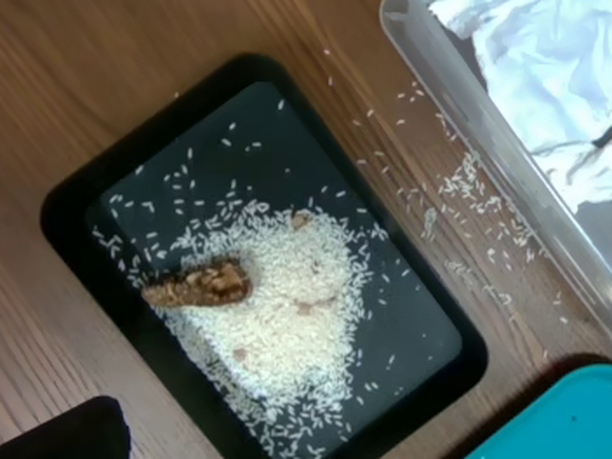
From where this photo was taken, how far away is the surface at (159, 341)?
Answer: 41.9 cm
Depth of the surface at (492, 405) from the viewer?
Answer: 40.6 cm
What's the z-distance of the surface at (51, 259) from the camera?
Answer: 42.4 cm
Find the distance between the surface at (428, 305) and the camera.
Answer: 40.4 cm
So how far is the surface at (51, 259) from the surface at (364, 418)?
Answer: 24.7 cm
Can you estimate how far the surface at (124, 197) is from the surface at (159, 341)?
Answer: 10.4 cm
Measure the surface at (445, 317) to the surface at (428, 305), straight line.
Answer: 1.6 cm
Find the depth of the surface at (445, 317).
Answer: 40.4 cm
